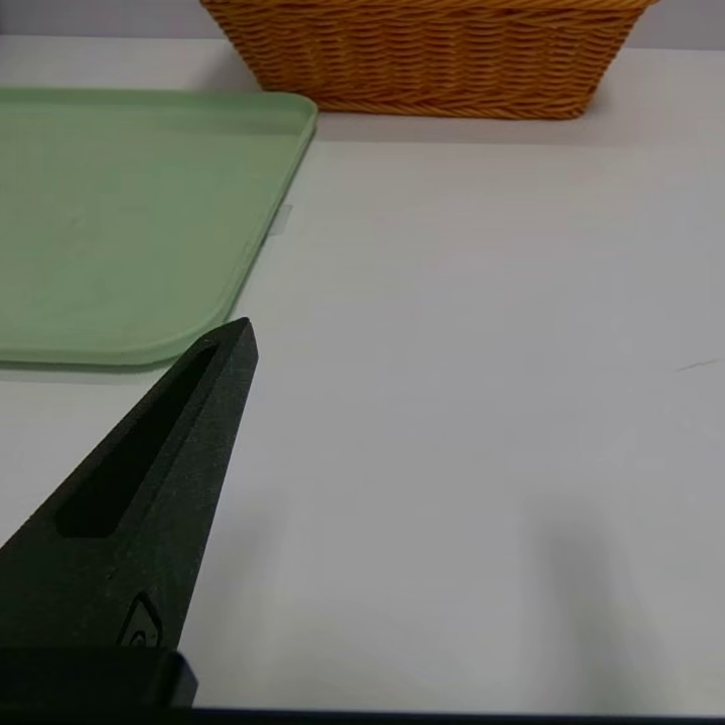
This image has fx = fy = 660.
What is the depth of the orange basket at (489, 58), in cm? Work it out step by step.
Real size: about 23.8 cm
Edge pixels: (243, 59), (612, 59)
Size in pixels = 612 - 243 = 369 px
Distance from the camera = focal length * real size / size in pixels = 660 * 23.8 / 369 = 42.6 cm
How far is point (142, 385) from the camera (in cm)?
25.7
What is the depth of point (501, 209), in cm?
35.7
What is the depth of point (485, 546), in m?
0.206
